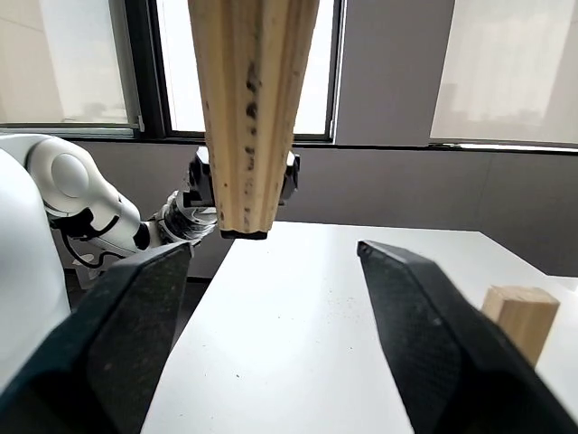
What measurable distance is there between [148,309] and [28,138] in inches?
13.50

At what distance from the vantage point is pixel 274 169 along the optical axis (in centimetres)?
13.9

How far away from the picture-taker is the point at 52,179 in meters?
0.30

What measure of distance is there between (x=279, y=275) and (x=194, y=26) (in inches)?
21.71

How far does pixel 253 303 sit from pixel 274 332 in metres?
0.09

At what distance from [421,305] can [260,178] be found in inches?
3.88

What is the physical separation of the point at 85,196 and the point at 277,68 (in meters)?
0.33

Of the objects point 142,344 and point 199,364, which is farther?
point 199,364

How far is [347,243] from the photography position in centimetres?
76.6

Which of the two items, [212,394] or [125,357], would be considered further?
[212,394]

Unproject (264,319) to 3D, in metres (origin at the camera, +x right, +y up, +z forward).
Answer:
(-0.036, -0.152, 0.479)

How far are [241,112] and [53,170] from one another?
11.74 inches

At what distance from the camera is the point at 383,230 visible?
2.814ft

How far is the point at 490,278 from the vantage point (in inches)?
24.06

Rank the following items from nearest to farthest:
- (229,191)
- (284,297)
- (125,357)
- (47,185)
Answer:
(125,357), (229,191), (47,185), (284,297)

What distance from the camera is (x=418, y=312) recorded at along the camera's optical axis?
2.57 inches

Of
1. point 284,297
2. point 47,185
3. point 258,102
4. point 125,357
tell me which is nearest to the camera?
point 125,357

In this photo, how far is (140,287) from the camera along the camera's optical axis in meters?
0.07

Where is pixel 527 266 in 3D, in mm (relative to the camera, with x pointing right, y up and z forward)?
(588, -81, 662)

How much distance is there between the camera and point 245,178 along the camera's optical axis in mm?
140

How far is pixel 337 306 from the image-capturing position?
0.52 m

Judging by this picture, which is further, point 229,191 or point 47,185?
point 47,185

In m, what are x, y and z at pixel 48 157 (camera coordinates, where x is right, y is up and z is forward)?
(-0.255, 0.081, 0.294)
